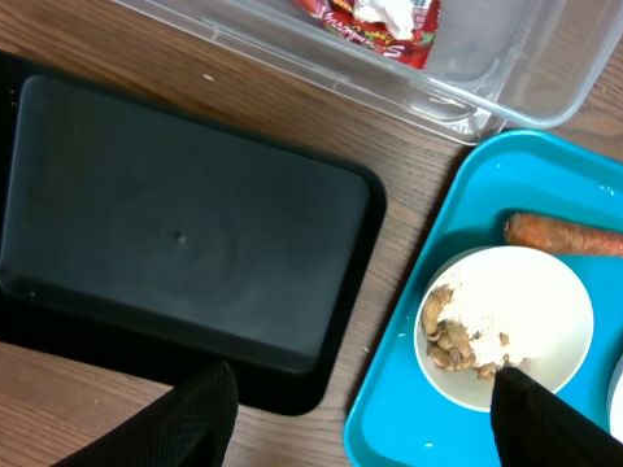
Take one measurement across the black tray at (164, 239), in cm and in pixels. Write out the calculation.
Physical size ≈ 18.9 cm
Edge pixels: (97, 365), (178, 112)
Size in the image = sqrt((178 - 97)^2 + (365 - 112)^2) = 266 px
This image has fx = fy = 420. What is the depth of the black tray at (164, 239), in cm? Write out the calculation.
Distance from the camera = focal length * physical size / size in the image = 420 * 18.9 / 266 = 29.8 cm
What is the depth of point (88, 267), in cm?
31.4
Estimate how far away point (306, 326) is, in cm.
32.7
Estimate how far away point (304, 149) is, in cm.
29.5
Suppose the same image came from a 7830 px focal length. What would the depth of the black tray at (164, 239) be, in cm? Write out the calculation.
Distance from the camera = focal length * physical size / size in the image = 7830 * 18.9 / 266 = 556.3 cm
